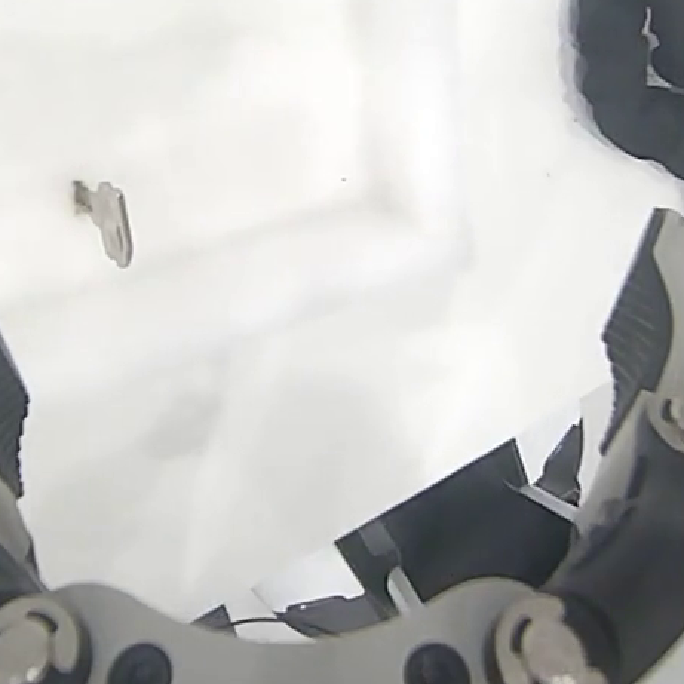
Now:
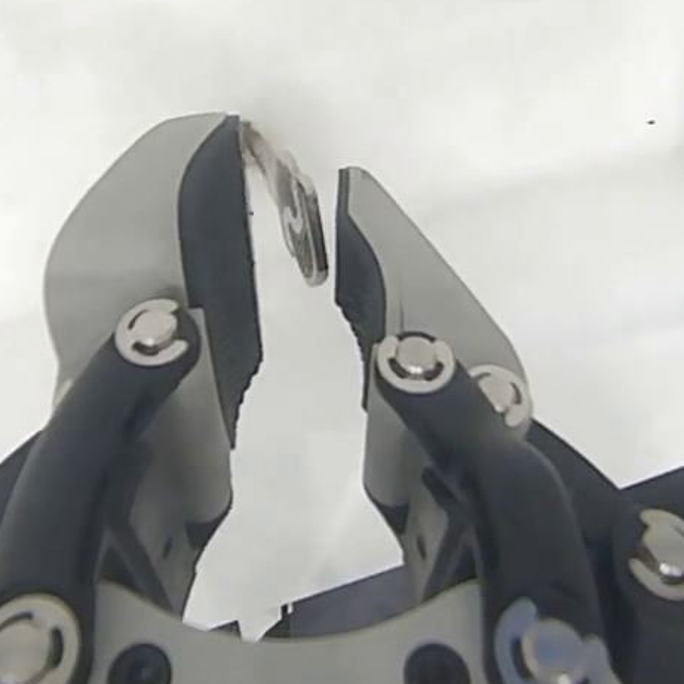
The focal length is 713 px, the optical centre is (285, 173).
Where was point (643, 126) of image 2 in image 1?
[340, 185]
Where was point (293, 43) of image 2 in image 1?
[105, 126]
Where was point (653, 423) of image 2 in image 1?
[401, 435]
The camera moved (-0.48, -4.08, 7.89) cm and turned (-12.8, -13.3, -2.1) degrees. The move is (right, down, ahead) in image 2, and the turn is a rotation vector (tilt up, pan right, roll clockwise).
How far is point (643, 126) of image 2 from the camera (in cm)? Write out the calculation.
Same point in image 1: (340, 185)
Lens distortion: small
Without the rotation = (340, 185) rotated by (12.8, 13.3, 2.1) degrees = (519, 25)
Disparity in x = 519 - 643 = -124 px
Pixels from centre = 519 - 285 = 234 px
Depth = (focal length * move right - pixels from centre * move ahead) / disparity = (713 * (-0.48) - 234 * 7.89) / (-124) = (-342.24 - 1846.26) / (-124) = -2188.5 / (-124) = 17.6 cm
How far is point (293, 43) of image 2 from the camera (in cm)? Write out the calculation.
Same point in image 1: (105, 126)
Lens distortion: small
Without the rotation = (105, 126) rotated by (12.8, 13.3, 2.1) degrees = (276, -39)
Disparity in y = -39 - 43 = -82 px
Pixels from centre = -39 - 173 = -212 px
Depth = (focal length * move down - pixels from centre * move ahead) / disparity = (713 * (-4.08) - (-212) * 7.89) / (-82) = (-2909.04 - (-1672.68)) / (-82) = -1236.36 / (-82) = 15.1 cm
